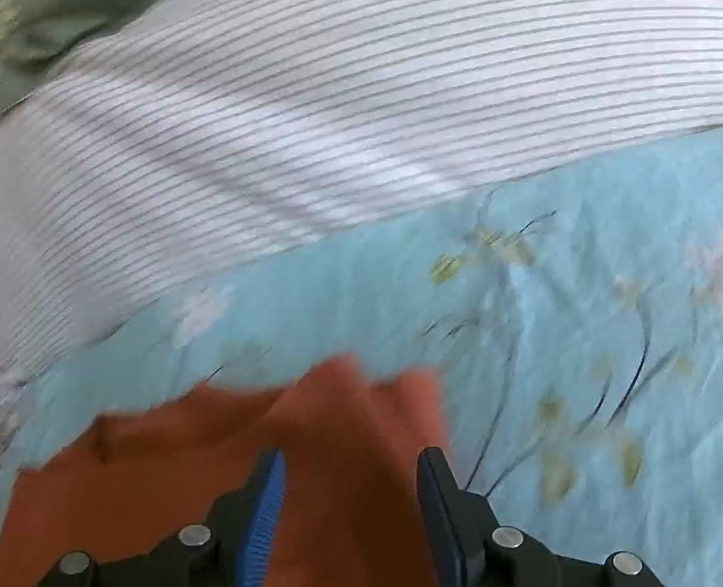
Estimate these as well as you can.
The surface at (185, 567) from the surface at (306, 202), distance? 11.2 inches
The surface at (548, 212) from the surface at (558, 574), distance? 8.8 inches
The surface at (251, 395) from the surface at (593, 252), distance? 8.5 inches
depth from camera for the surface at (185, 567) 2.3 inches
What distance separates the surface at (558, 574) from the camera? 2.2 inches
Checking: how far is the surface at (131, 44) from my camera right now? 9.9 inches
